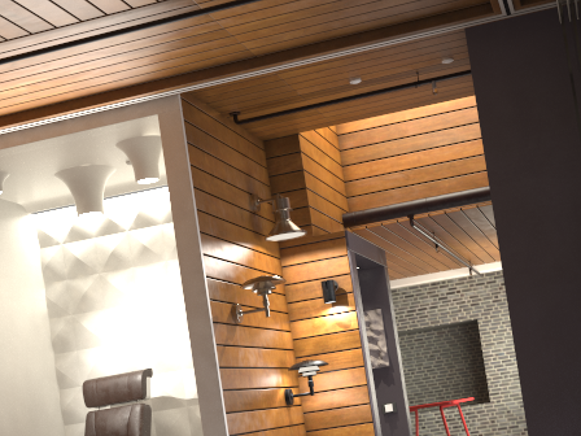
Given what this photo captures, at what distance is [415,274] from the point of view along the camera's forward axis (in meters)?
13.7

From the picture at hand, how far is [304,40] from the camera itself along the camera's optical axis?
644 cm

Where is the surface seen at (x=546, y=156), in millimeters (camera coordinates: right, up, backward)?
(1408, 334, -6385)

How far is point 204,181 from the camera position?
7.03 metres

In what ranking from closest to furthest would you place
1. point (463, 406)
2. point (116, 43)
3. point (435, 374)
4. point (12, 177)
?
point (116, 43), point (12, 177), point (463, 406), point (435, 374)

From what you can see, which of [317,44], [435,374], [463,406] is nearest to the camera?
[317,44]

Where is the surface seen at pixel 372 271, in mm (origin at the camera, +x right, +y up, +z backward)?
(680, -445, -9488)

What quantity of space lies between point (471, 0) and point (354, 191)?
3.68 metres

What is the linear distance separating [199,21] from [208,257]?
1510 millimetres

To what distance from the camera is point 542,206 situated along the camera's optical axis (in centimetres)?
635

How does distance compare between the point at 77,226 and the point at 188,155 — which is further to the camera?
the point at 77,226

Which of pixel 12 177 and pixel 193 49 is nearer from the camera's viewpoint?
pixel 193 49

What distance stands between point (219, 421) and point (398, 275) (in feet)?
23.6

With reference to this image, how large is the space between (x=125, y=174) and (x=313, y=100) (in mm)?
1531

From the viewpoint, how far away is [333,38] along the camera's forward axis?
6473 mm

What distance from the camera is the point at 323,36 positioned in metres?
6.42

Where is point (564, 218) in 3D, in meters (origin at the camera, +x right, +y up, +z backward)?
(1.50, -0.01, -6.31)

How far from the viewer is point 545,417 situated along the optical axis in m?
6.20

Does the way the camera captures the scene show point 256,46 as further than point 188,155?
No

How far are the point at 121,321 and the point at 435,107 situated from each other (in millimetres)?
3163

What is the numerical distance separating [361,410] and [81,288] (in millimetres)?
2334

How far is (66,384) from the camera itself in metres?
8.67

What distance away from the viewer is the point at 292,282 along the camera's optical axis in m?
8.33
